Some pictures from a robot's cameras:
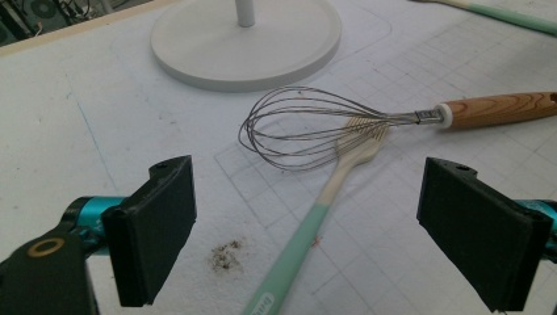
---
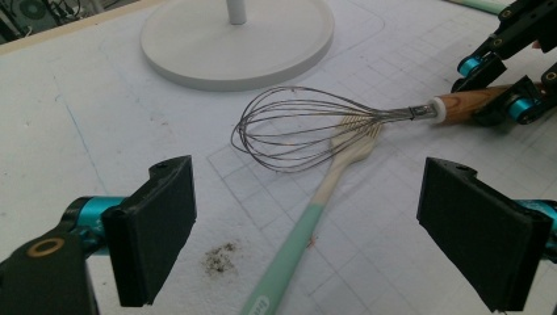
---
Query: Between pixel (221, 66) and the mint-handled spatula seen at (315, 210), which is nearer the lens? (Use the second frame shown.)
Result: the mint-handled spatula seen at (315, 210)
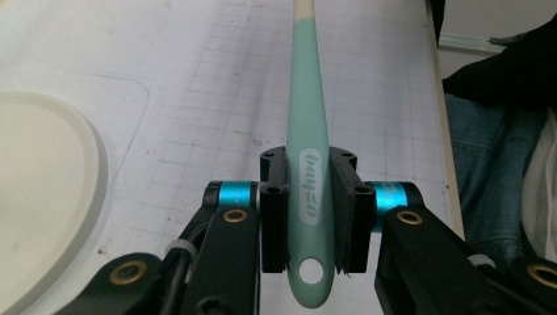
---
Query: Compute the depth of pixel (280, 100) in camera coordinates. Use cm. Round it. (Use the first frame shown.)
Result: 25 cm
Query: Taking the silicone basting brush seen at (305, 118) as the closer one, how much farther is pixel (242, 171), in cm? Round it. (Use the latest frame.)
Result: 11 cm
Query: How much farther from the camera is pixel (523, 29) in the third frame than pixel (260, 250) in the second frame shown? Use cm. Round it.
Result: 110 cm
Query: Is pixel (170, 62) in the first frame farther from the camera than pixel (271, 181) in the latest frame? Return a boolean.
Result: true
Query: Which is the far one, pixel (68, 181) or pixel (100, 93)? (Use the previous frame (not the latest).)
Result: pixel (100, 93)
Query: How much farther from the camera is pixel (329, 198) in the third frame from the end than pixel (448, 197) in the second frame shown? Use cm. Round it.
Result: 10 cm
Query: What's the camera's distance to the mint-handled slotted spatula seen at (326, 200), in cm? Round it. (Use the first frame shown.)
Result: 19 cm
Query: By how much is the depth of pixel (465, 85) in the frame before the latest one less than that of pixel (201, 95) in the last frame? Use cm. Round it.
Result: 5 cm
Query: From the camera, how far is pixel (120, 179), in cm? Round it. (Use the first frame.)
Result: 21 cm
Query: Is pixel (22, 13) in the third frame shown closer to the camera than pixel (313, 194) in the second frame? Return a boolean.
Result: false
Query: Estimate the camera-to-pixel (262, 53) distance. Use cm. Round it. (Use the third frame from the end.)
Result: 28 cm
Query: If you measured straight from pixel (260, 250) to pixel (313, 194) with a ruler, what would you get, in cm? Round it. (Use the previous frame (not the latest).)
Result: 5 cm
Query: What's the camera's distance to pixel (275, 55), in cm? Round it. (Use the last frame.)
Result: 30 cm
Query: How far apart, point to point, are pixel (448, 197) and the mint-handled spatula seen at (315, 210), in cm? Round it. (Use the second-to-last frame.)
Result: 10 cm
